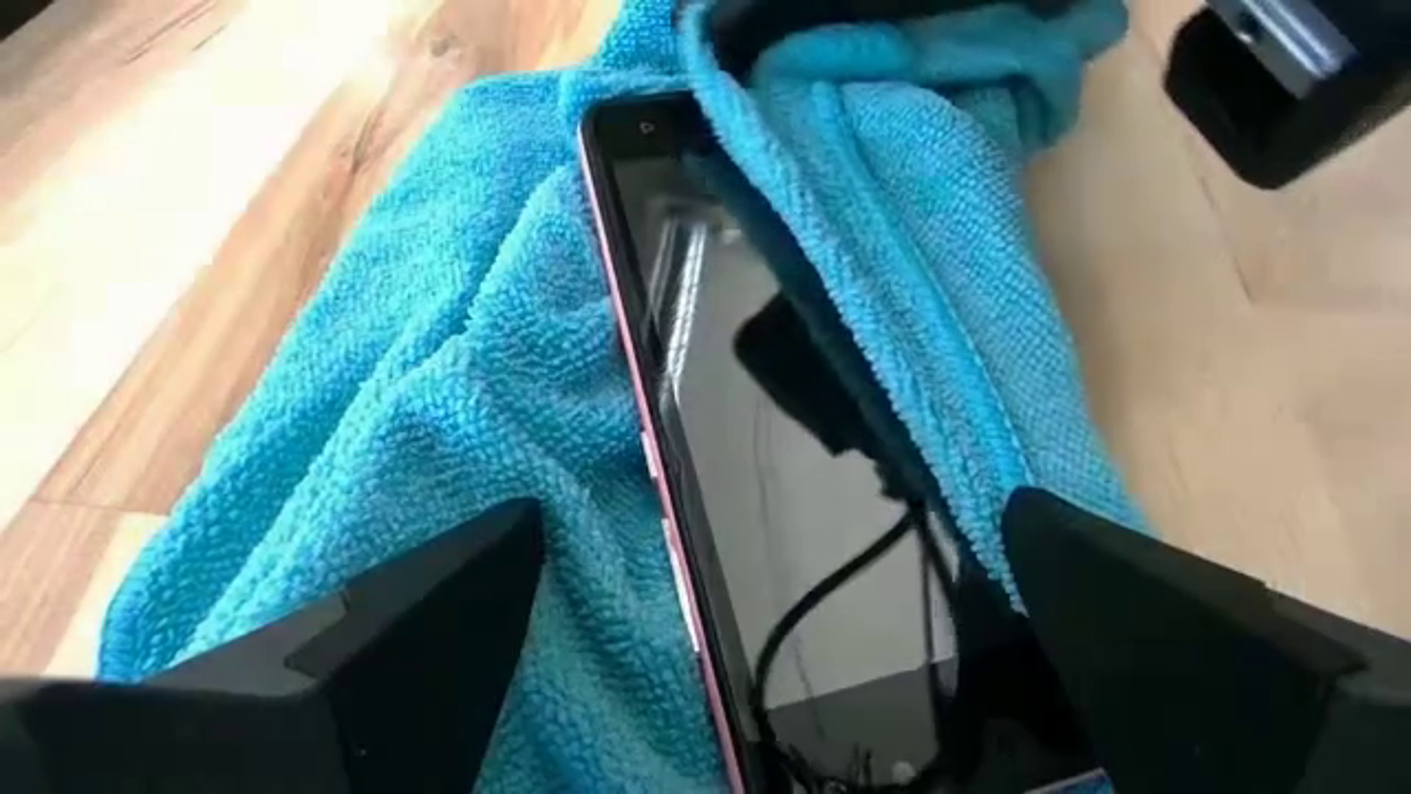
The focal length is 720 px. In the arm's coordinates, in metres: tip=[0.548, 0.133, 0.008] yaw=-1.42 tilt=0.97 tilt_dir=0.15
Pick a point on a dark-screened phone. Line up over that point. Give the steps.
Dark-screened phone: pixel (816, 508)
Going straight down, the gripper lands at: (777, 529)
Gap right in the picture ≈ 0.005 m
Gap up in the picture ≈ 0.001 m
Picture right, in the arm's axes = (cos(yaw), sin(yaw)) = (cos(-1.42), sin(-1.42)) = (0.150, -0.989)
Picture up, in the arm's axes = (-sin(yaw), cos(yaw)) = (0.989, 0.150)
Move = gap right × picture right + gap up × picture up = 0.005 × (0.150, -0.989) + 0.001 × (0.989, 0.150) = (0.002, -0.005) m
Target = tip + move = (0.548, 0.133) + (0.002, -0.005) = (0.550, 0.128) m
Distance to move = √(0.002² + (-0.005)²) = 0.005 m
Lined up before the move (within 0.02 m)? 0.005 < 0.02, so yes
